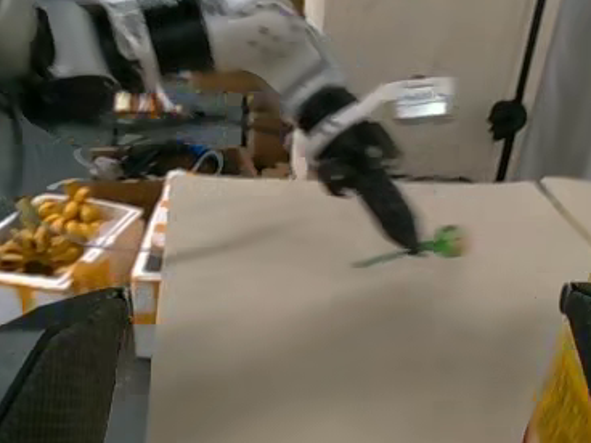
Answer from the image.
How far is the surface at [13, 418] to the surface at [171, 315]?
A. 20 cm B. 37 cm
B.
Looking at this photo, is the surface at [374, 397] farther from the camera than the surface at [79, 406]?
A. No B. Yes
B.
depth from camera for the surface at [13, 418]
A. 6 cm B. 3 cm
A.
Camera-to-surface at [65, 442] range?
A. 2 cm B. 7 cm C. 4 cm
B.
